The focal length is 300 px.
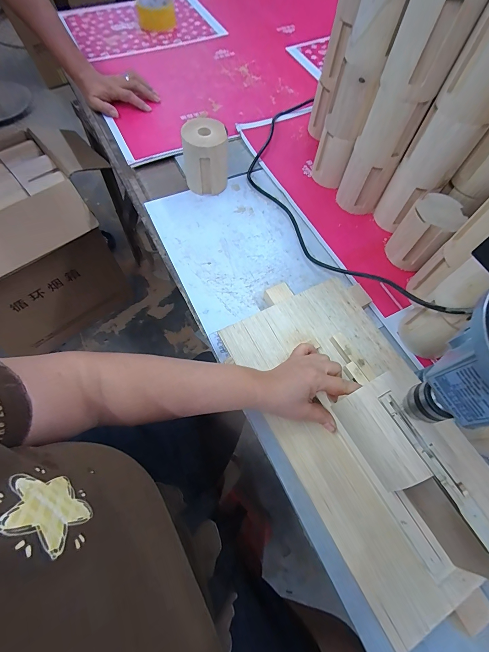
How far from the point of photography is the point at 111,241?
4.381 ft

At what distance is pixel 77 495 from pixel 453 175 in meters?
0.614

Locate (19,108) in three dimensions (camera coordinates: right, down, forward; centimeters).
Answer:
(-139.7, -134.9, 186.6)

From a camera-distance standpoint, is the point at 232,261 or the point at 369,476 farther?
the point at 232,261

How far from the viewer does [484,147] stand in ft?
1.401

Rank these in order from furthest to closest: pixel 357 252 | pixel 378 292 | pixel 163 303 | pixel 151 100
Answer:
pixel 163 303, pixel 151 100, pixel 357 252, pixel 378 292

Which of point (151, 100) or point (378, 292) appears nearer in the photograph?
point (378, 292)

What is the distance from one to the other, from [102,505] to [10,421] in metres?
0.087

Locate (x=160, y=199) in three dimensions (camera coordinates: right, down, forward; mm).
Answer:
(-159, -240, 571)

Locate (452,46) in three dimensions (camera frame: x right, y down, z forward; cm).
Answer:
(24.8, -33.4, 35.9)

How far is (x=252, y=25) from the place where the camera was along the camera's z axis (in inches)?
36.10

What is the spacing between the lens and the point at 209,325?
0.465m

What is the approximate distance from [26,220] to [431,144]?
84.2 cm

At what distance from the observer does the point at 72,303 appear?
105.6 centimetres

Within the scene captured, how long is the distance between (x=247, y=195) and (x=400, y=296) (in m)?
0.344

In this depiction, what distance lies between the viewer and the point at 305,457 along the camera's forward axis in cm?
36.3

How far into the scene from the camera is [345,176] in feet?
1.844

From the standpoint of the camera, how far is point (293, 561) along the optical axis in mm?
891

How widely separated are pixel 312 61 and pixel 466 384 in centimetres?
105.3

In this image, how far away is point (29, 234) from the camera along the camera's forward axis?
2.366ft

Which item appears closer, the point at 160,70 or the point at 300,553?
the point at 160,70

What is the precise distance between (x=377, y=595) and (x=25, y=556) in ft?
1.095

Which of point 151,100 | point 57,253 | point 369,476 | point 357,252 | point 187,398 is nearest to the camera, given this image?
point 187,398
